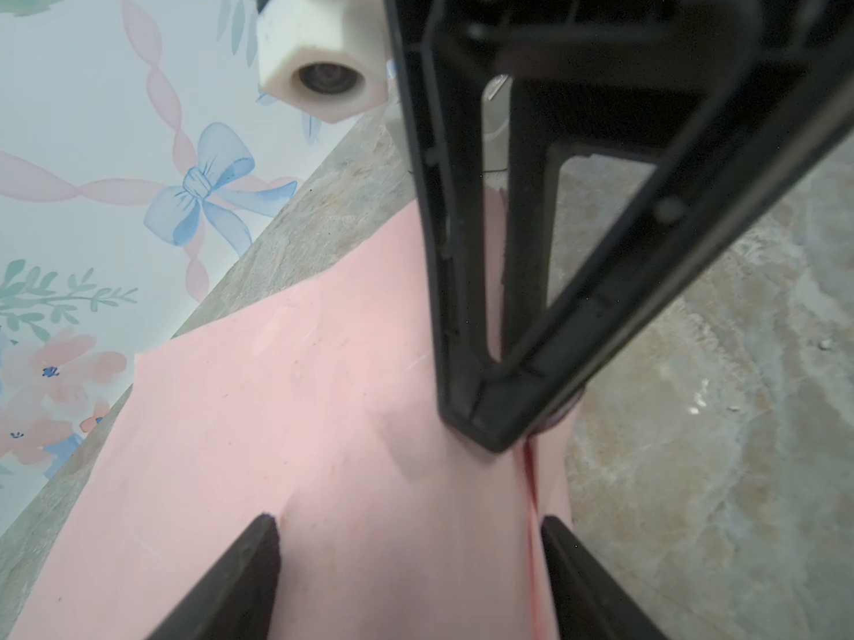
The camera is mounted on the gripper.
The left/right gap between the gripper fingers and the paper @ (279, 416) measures 4.2cm to the left.
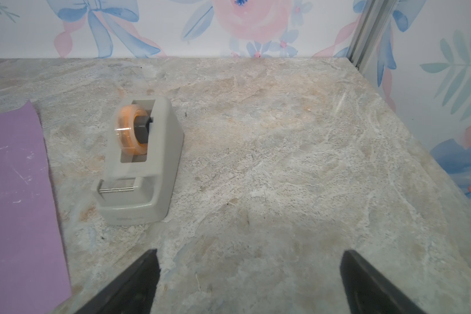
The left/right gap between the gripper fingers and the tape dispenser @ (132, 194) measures 9.0cm to the left.
